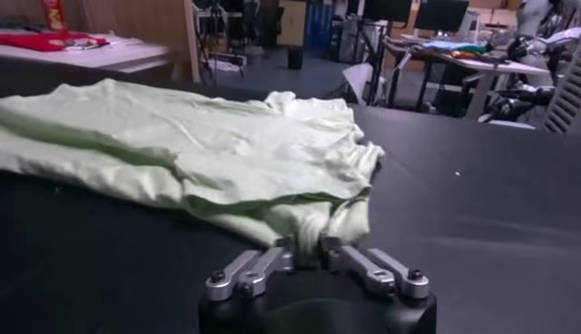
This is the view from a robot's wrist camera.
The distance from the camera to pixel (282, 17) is 712.9 cm.
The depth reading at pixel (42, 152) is 31.3 cm.
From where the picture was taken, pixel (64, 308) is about 18.8 cm away.
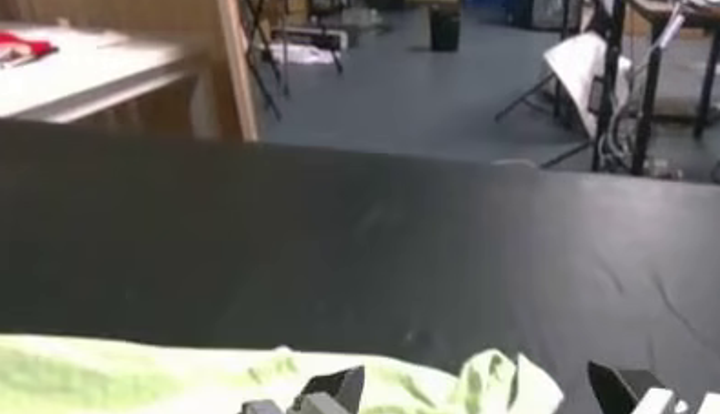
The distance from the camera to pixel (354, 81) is 420.7 cm.
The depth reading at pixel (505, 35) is 570.2 cm.
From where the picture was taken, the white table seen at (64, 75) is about 97.9 cm away.
